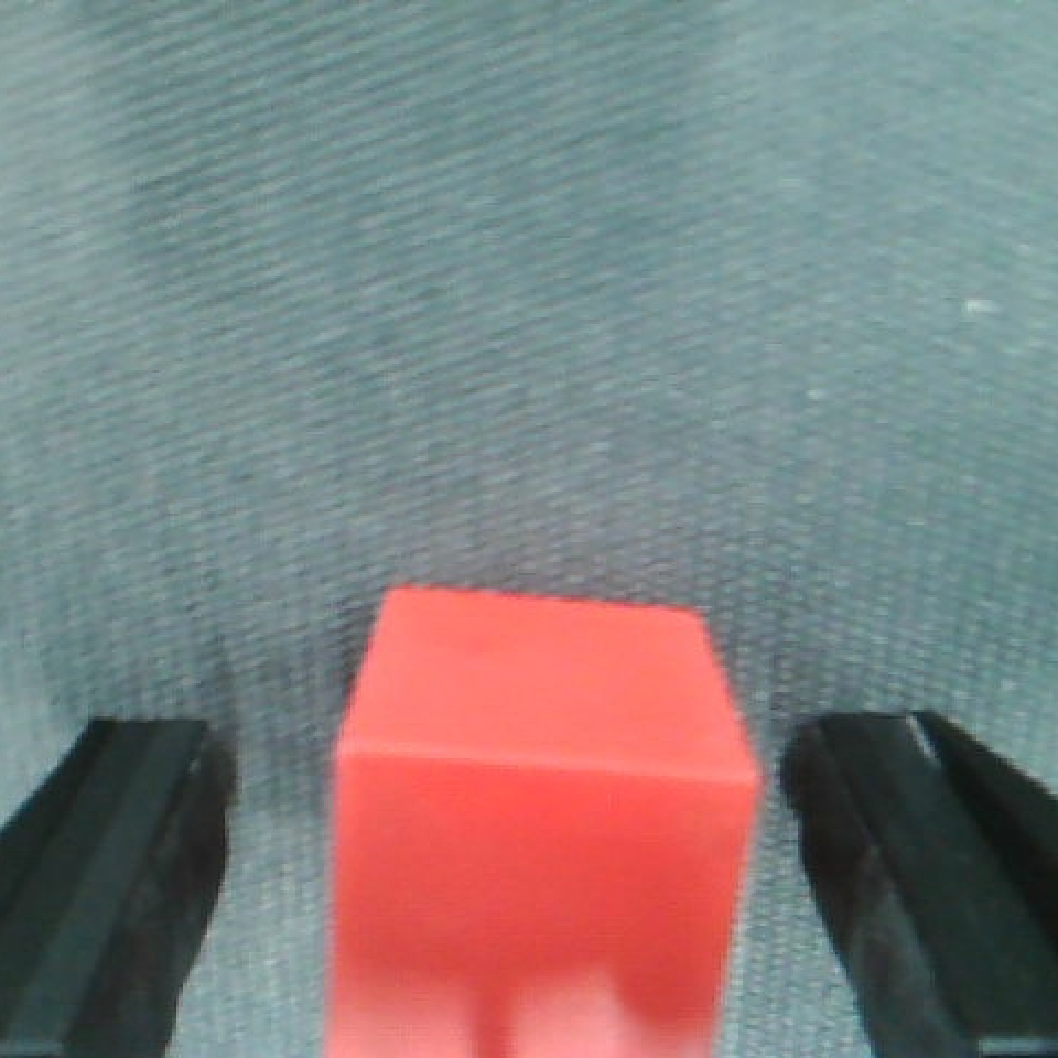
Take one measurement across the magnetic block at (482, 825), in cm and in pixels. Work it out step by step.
Actual span ≈ 3.6 cm
Endpoints: (333, 821), (749, 834)
Apparent span = √((749 − 333)² + (834 − 821)²) = 416 px
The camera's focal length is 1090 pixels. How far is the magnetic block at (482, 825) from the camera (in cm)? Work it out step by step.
Depth = focal length × actual span ÷ apparent span = 1090 × 3.6 ÷ 416 = 9.4 cm
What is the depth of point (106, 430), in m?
0.120
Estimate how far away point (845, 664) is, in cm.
12.3
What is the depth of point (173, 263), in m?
0.115
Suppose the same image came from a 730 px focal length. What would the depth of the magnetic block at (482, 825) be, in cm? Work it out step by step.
Depth = focal length × actual span ÷ apparent span = 730 × 3.6 ÷ 416 = 6.3 cm
